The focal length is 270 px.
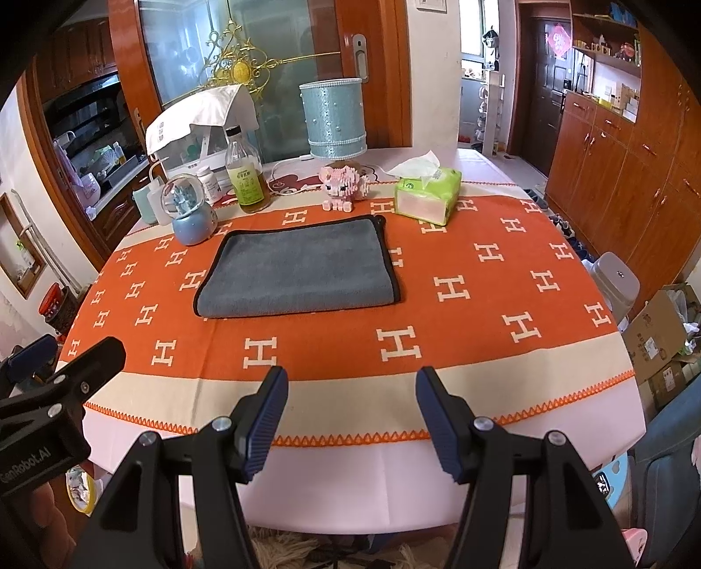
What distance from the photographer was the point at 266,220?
0.518 meters

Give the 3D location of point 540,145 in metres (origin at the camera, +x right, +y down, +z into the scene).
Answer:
(2.091, -1.725, 2.035)

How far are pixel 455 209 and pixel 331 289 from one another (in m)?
0.316

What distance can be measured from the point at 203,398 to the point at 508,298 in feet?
1.434

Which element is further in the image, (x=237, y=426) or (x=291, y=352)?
(x=291, y=352)

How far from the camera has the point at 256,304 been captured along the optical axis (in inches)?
13.75

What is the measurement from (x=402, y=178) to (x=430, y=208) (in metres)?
0.081

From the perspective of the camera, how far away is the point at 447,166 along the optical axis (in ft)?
2.042

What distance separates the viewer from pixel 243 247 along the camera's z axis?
0.448 metres

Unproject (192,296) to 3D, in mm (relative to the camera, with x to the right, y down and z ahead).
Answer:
(-274, -7, 403)

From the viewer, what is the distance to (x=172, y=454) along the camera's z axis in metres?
0.064

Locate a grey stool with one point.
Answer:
[614,279]

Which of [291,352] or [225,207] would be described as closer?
[291,352]

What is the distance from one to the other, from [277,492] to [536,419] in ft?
0.967

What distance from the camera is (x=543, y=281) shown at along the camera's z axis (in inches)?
13.85

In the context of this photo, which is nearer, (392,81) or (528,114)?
(392,81)

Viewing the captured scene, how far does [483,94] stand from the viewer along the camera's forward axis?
2038mm

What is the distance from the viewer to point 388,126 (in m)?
0.689
